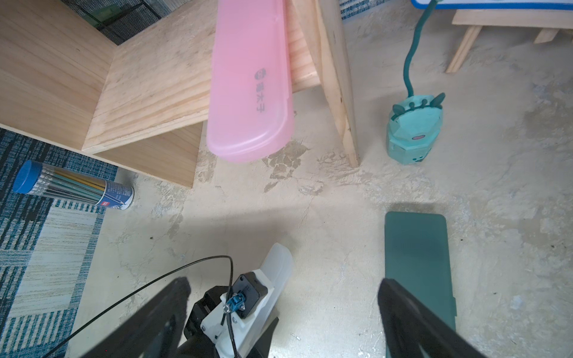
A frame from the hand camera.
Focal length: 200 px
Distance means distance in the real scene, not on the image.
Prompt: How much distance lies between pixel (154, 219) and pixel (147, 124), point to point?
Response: From pixel (154, 219) to pixel (147, 124) it is 35.5 cm.

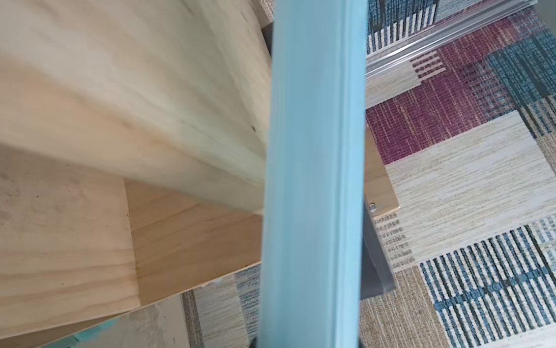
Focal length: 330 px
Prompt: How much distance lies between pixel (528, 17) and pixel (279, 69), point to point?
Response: From pixel (528, 17) to pixel (279, 69) it is 85.9 cm.

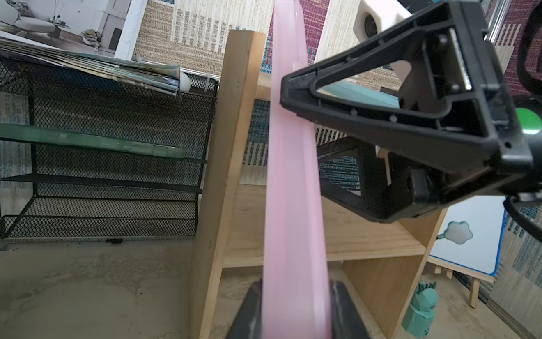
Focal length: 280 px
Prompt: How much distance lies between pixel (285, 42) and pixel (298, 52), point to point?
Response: From pixel (285, 42) to pixel (298, 52) it is 1.0 cm.

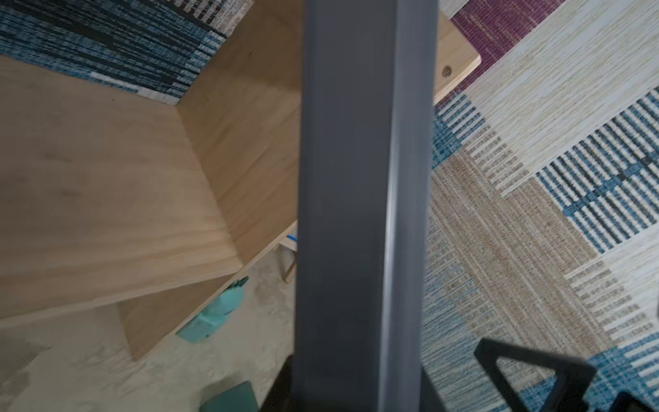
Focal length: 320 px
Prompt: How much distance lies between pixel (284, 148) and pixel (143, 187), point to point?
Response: From pixel (284, 148) to pixel (143, 187) it is 12.2 cm.

